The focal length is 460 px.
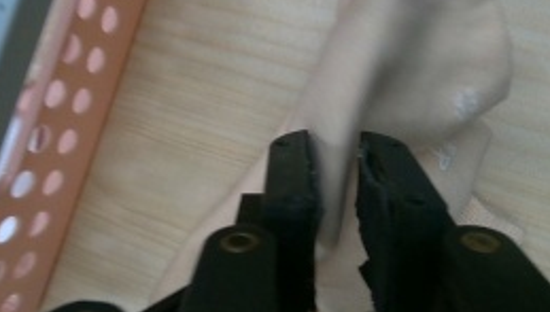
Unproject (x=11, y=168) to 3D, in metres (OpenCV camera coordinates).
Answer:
(-0.077, 0.004, 0.138)

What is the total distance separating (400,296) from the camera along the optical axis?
77mm

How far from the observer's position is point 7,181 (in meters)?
0.138

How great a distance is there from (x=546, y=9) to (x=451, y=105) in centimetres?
6.8

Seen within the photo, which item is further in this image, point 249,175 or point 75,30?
point 249,175

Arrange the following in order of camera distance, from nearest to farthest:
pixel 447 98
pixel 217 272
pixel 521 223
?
pixel 217 272, pixel 447 98, pixel 521 223

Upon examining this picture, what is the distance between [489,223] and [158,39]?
140 mm

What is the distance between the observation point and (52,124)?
0.489 ft

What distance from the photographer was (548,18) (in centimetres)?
16.0

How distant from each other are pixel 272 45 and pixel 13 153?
0.094 meters

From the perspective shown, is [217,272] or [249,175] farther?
[249,175]

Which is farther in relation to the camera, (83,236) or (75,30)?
(83,236)

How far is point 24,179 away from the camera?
145 millimetres

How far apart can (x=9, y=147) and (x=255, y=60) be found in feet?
0.285

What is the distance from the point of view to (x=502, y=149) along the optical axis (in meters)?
0.161

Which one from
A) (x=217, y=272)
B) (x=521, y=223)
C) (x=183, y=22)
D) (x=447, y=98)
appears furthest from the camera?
(x=183, y=22)

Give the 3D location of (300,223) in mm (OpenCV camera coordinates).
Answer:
(4, 11, 77)

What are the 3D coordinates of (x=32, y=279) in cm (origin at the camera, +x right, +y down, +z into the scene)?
(-8.7, 4.4, 17.0)

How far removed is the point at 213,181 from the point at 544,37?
0.132m

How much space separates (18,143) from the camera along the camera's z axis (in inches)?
5.39

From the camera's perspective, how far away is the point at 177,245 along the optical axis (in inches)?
7.00

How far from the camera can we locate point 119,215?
0.181 m

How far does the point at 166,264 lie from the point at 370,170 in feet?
0.366
